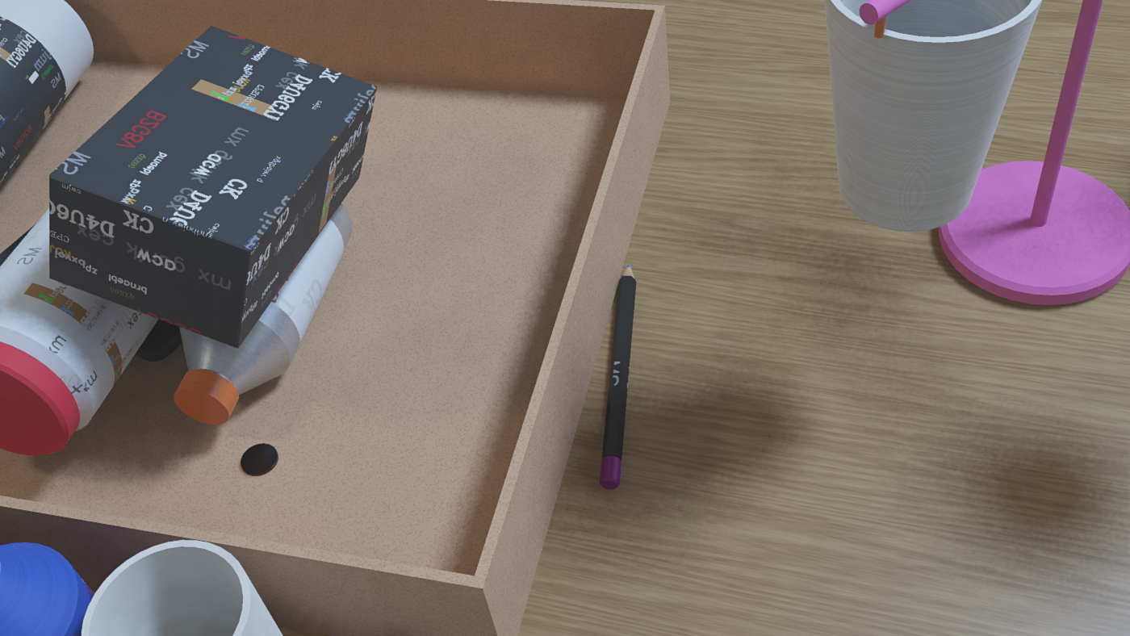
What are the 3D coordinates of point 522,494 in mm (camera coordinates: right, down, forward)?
(-19, 79, 572)

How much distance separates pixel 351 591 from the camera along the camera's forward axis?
1.833ft

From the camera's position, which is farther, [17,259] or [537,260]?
[537,260]

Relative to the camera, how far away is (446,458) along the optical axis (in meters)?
0.658

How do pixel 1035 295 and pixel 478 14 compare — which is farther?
pixel 478 14

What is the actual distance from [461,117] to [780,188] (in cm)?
21.7

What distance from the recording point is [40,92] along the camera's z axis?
2.710 feet

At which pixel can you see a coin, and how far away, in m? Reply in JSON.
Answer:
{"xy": [259, 459], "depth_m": 0.668}

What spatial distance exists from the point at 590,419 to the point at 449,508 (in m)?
0.089

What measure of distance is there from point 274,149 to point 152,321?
0.134m

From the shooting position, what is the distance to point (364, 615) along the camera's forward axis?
1.887 feet

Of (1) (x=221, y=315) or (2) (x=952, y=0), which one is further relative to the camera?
(1) (x=221, y=315)

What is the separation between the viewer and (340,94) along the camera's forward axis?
679 mm

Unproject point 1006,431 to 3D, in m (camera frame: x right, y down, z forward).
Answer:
(0.221, 0.057, 0.637)

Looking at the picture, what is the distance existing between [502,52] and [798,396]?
0.312 meters

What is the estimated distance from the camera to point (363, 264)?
75.7 centimetres

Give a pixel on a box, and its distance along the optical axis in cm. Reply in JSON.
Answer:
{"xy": [209, 185], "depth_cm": 59.5}

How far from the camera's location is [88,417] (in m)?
0.653

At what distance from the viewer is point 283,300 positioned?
2.220 feet
